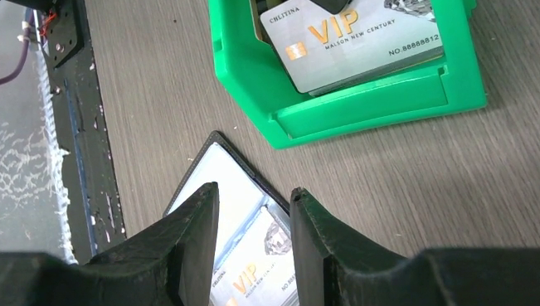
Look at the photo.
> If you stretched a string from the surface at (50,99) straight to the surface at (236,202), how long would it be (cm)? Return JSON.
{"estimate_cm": 34.5}
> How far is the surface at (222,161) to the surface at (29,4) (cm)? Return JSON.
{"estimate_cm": 35.9}
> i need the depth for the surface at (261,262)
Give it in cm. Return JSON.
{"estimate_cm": 25.1}
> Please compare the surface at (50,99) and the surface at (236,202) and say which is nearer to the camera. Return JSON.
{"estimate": "surface at (236,202)"}
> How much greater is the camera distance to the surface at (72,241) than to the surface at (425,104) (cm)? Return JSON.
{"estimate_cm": 24.5}
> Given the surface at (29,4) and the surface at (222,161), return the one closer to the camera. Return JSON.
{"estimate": "surface at (222,161)"}
